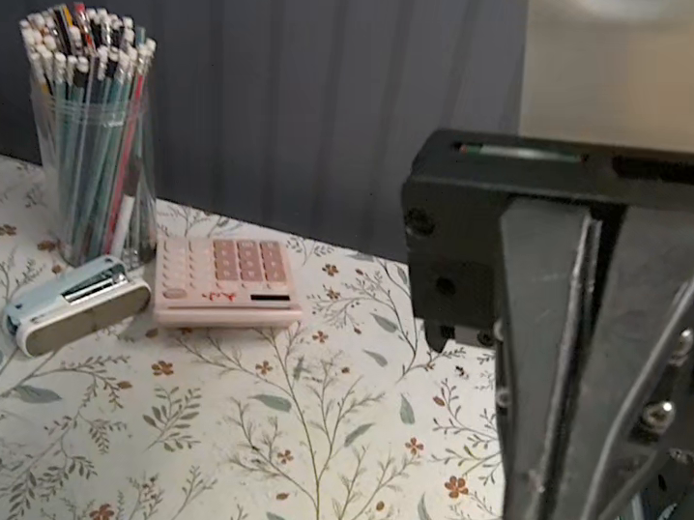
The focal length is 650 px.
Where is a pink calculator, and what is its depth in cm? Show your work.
Location: (227, 283)
Opposite edges: (156, 280), (294, 284)
Size in pixels = √((294 - 156)² + (284 - 280)²) = 138 px
Real size ≈ 11.6 cm
Depth = focal length × real size / size in pixels = 650 × 11.6 / 138 = 54.6 cm
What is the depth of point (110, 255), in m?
0.572
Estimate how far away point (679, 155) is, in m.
0.145
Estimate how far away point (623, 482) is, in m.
0.147
